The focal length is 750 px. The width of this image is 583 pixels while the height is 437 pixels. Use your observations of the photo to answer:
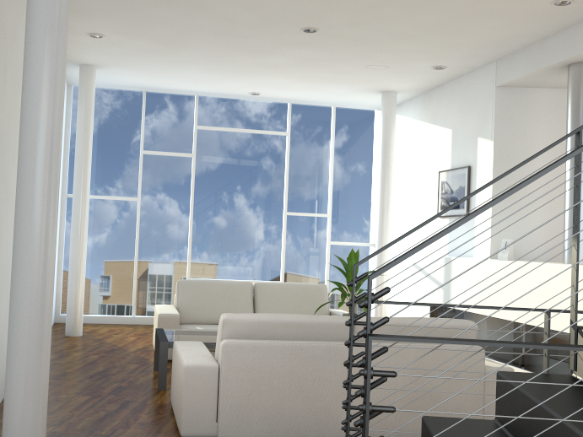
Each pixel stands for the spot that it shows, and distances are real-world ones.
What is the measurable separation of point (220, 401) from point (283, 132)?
501cm

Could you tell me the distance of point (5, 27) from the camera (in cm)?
338

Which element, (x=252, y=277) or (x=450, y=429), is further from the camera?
(x=252, y=277)

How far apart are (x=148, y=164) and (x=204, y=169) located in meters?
0.59

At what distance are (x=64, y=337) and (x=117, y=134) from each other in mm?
2285

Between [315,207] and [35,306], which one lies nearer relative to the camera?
[35,306]

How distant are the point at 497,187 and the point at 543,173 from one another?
4.36m

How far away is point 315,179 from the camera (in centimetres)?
814

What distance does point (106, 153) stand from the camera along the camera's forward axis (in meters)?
7.62

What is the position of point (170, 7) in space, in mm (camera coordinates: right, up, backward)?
(-788, 1379, -4840)

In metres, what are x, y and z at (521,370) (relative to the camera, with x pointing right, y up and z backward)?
(1.46, -0.97, -4.81)

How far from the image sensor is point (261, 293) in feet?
20.2

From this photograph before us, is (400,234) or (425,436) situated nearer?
(425,436)

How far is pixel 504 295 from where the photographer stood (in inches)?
199

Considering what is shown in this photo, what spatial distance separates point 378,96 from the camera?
7.52 metres

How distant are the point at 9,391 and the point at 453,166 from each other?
15.8 feet

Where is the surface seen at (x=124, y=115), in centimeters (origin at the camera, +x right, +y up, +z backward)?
(-173, 107, -767)

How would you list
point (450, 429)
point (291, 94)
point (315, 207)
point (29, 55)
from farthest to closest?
point (315, 207)
point (291, 94)
point (29, 55)
point (450, 429)

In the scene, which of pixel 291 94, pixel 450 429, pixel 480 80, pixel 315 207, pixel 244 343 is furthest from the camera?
pixel 315 207

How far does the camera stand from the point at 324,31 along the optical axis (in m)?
5.29

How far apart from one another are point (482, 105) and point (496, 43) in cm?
78

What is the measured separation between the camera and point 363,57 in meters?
5.99

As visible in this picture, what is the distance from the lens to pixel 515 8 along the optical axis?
183 inches
